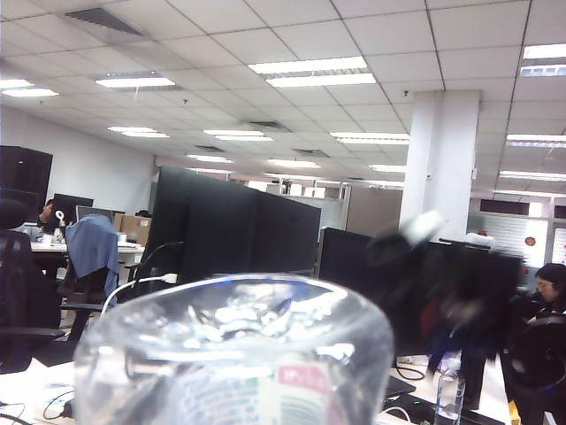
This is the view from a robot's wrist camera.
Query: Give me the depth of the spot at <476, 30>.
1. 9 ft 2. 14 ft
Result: 1. 9 ft
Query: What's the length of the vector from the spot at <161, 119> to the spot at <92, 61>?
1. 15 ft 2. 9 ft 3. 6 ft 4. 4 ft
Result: 3. 6 ft
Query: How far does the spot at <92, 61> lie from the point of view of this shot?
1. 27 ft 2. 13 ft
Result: 2. 13 ft
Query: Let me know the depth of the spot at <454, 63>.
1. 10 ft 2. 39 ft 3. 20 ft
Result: 1. 10 ft
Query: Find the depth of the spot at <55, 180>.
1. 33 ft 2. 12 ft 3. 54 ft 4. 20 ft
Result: 4. 20 ft
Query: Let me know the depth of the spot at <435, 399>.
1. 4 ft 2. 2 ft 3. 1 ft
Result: 1. 4 ft
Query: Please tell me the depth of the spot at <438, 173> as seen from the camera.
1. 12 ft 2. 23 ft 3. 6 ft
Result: 1. 12 ft
